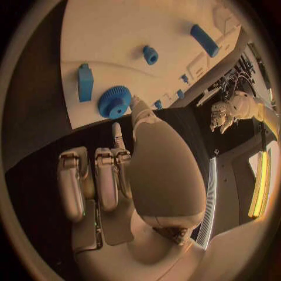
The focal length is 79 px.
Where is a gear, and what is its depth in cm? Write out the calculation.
Location: (114, 102)
Edges: (104, 117), (125, 86)
Apparent size = √((125 − 104)² + (117 − 86)²) = 37 px
True size ≈ 5.3 cm
Distance = focal length × true size ÷ apparent size = 79 × 5.3 ÷ 37 = 11.3 cm
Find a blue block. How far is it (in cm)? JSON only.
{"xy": [85, 82], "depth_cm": 5.1}
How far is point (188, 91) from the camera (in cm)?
29.8
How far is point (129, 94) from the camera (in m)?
0.121
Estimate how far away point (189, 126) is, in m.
1.513
